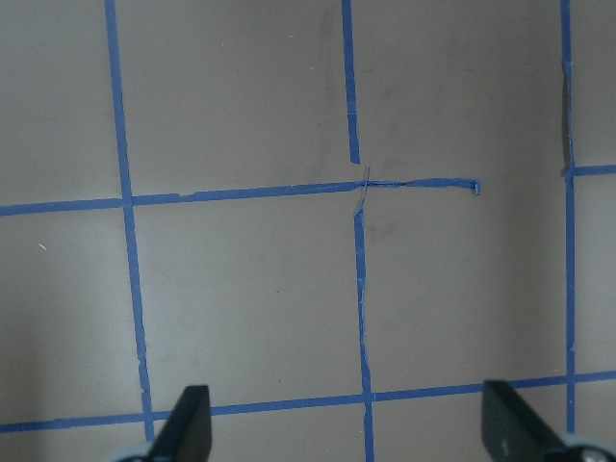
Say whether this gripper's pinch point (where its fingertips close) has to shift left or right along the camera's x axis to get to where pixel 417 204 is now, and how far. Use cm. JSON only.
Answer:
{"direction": "right", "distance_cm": 10.6}

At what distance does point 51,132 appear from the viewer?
1.516 feet

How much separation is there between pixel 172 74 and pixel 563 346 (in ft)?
1.74

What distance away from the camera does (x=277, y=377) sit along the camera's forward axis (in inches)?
19.80

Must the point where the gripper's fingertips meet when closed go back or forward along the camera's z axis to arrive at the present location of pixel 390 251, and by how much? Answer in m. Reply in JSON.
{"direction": "forward", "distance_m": 0.334}

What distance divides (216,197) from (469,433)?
0.40 metres

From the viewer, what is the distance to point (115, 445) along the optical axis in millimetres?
501

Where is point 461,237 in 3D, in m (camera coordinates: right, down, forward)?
(0.169, 0.006, 0.497)

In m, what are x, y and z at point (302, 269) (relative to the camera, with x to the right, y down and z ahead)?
(-0.007, 0.041, 0.491)

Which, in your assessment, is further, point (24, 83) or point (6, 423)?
point (6, 423)

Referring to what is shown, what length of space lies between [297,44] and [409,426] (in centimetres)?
44.3

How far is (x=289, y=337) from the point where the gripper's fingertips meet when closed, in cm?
34.5

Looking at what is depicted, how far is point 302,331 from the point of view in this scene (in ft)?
1.64

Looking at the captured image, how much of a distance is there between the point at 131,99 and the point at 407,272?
1.141 feet

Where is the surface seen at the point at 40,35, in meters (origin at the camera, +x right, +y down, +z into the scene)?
(-0.273, -0.200, 0.451)

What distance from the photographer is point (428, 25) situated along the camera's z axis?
0.47 m

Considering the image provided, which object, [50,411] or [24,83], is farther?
[50,411]

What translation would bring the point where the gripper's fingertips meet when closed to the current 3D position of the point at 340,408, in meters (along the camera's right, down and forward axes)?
(0.023, 0.144, 0.350)

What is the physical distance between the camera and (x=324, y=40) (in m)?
0.47

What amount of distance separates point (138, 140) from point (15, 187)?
137 mm

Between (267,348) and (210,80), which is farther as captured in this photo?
(267,348)

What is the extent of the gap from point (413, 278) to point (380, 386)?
0.13 meters

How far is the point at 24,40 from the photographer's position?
1.481ft

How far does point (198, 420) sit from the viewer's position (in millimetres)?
132

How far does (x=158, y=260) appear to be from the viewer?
0.48 m
